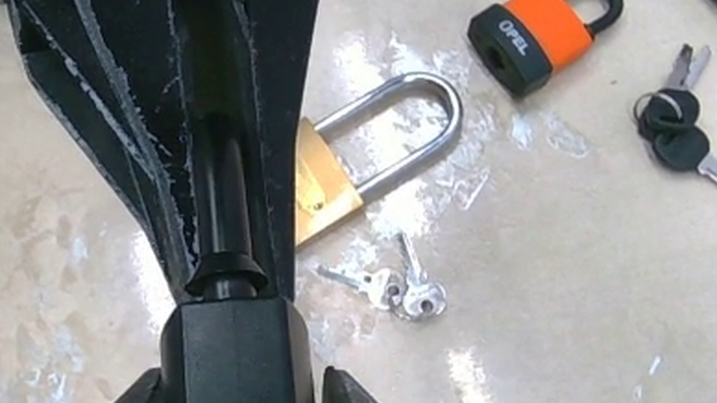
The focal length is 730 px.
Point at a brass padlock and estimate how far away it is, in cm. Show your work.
Location: (331, 196)
Endpoints: (341, 109), (391, 191)
Apparent span = √((391 − 341)² + (191 − 109)²) = 96 px
Physical span ≈ 5.1 cm
Depth = focal length × physical span / apparent span = 730 × 5.1 / 96 = 38.8 cm
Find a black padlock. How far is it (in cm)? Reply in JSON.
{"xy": [529, 36], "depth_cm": 34.5}
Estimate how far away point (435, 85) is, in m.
0.370
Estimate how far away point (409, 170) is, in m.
0.366
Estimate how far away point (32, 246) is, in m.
0.399
